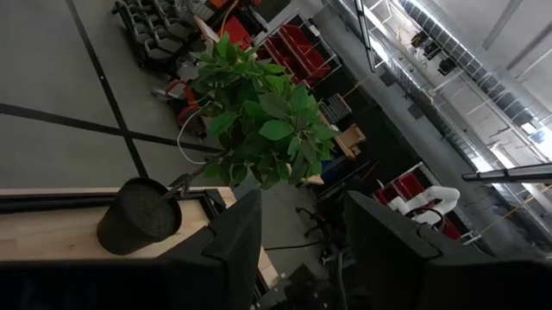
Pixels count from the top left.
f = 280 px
**Guess how far pixel (515,240) is from the lens. (Unit: metres) Round it.**
3.7 m.

**Guess how far pixel (507,197) is from the lens. (Unit: metres) Round it.**
3.7 m.

**Guess how far pixel (232,110) is from the lens. (Unit: metres) Round it.**
0.4 m.

**Guess how far pixel (474,39) is from the lens. (Unit: metres) Round it.**
3.3 m.

